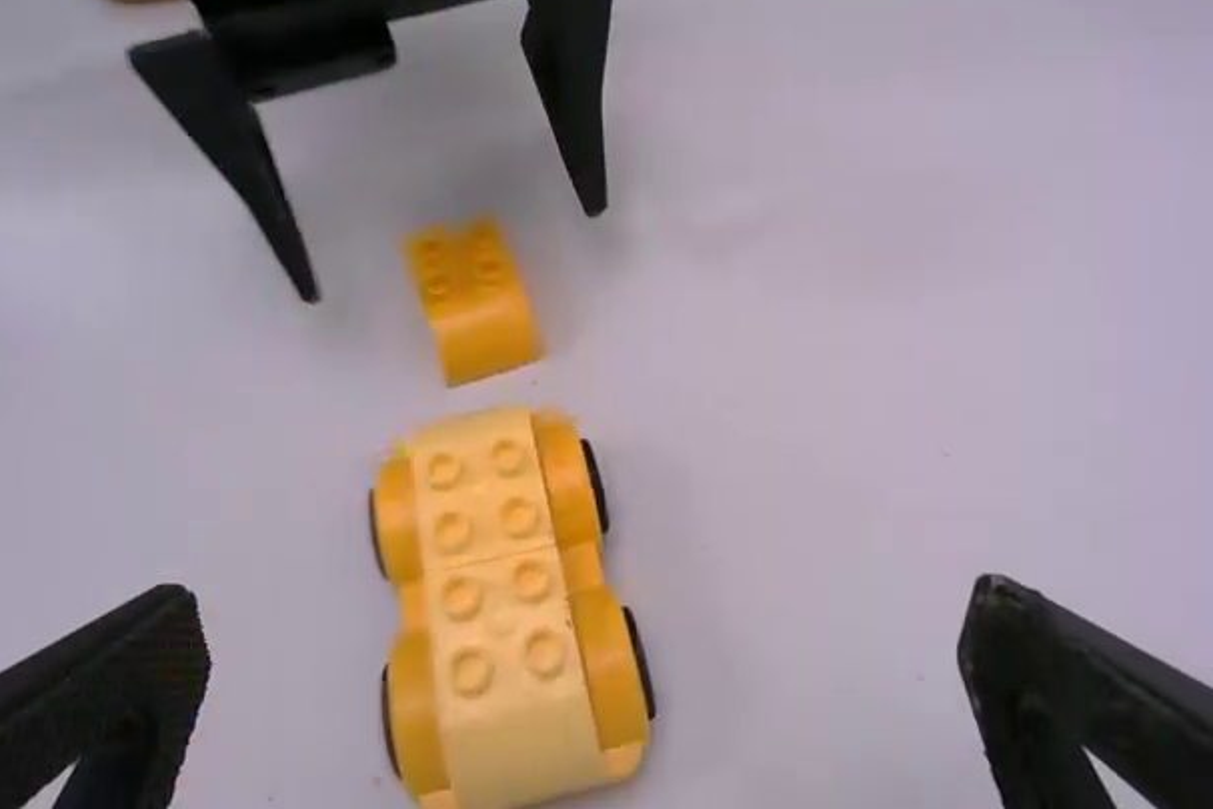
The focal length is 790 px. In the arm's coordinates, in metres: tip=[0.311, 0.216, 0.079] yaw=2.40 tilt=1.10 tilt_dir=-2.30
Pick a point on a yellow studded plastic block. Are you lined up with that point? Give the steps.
Yellow studded plastic block: pixel (463, 269)
Going straight down, the gripper lands at: (598, 755)
Gap right in the image ≈ -0.042 m
Gap up in the image ≈ 0.145 m
Image right, in the arm's axes = (cos(yaw), sin(yaw)) = (cos(2.40), sin(2.40)) = (-0.737, 0.675)
Image up, in the arm's axes = (-sin(yaw), cos(yaw)) = (-0.675, -0.737)
Move = gap right · image right + gap up · image up = -0.042 · (-0.737, 0.675) + 0.145 · (-0.675, -0.737) = (-0.067, -0.135) m
Target = tip + move = (0.311, 0.216) + (-0.067, -0.135) = (0.244, 0.081) m
Distance to move = √((-0.067)² + (-0.135)²) = 0.151 m
Lined up (within 0.02 m)? 0.151 ≥ 0.02, so no
